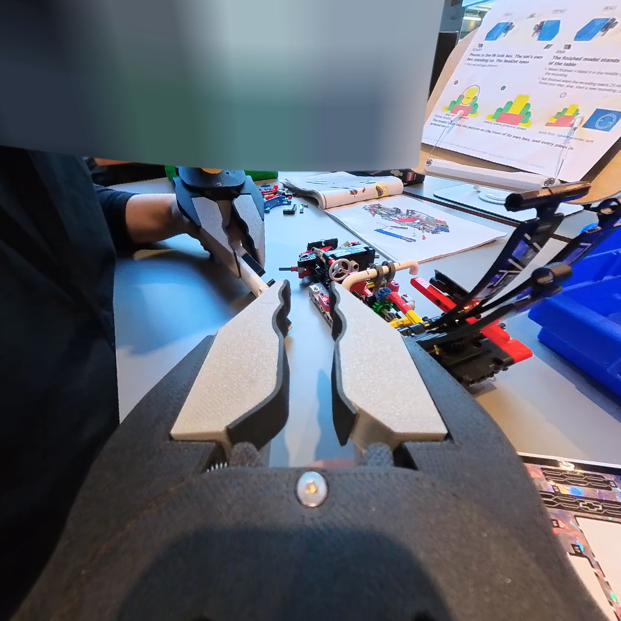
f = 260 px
Q1. Depth estimate for the spot at (541, 483), please. Roughly is fine.
A1. 15cm

Q2. Tell me how far into the scene the spot at (463, 174) sits, measured from the camera. Roughly is fine.
A2. 45cm

Q3. what is distance of the spot at (608, 205) to the camera
Roughly is fine.
A3. 11cm

Q4. The spot at (158, 238) and the spot at (463, 174): distance? Roughly is fine.
A4. 51cm

Q5. I want to know how far the spot at (608, 205) is from the spot at (541, 483). Roughly is fine.
A5. 15cm

Q6. What's the depth of the spot at (614, 380) in this frame? Roughly is fine.
A6. 18cm

Q7. Farther one, the spot at (105, 259) or the spot at (158, 238)?
A7. the spot at (158, 238)

